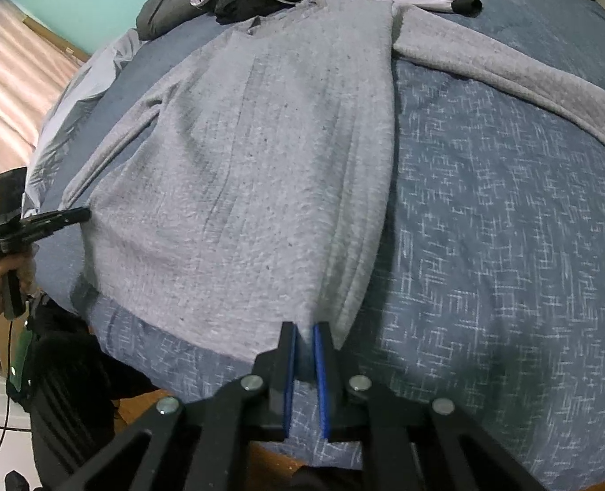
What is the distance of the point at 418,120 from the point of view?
0.238 meters

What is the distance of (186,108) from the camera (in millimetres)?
375

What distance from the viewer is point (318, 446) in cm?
15.2

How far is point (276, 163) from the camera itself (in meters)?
0.256

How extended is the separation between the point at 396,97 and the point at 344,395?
0.289 metres

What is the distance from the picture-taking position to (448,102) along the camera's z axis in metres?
0.235

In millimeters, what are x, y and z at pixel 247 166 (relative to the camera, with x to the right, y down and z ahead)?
(-57, -83, 272)

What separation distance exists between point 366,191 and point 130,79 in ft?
3.349

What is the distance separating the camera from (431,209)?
19.7 cm

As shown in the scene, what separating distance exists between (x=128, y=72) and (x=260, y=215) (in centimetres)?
111.5

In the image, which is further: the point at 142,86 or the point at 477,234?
the point at 142,86

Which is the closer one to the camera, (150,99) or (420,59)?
(420,59)

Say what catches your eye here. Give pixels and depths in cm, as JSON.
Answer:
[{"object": "blue patterned bedspread", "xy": [502, 223], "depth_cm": 16.7}]

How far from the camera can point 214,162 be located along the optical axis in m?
0.295

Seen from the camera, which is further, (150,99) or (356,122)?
(150,99)

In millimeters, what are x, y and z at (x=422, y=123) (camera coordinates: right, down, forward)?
(119, -124, 235)

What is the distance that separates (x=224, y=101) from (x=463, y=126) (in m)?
0.313

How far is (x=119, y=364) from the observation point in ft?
1.298
